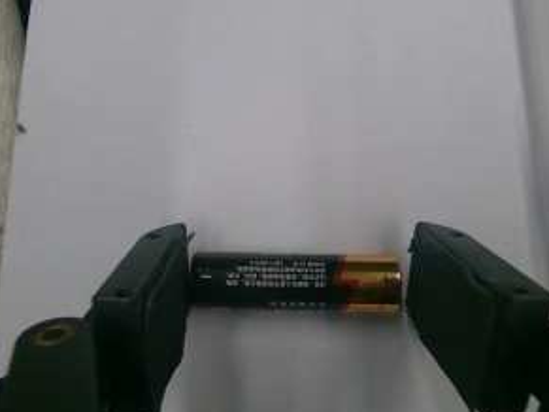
Operator: what is distance of the black-and-gold AA battery to the camera
Measure in centimeters. Tell me briefly.
Robot: It's roughly 9.5 cm from the lens.
Operator: Can I get the width of the black-and-gold AA battery, in centimeters? Tell me briefly.
Robot: Just about 1.3 cm.
Operator: Measure longest side of the black-and-gold AA battery. Measure in centimeters. Tell me briefly.
Robot: 4.9 cm end to end.
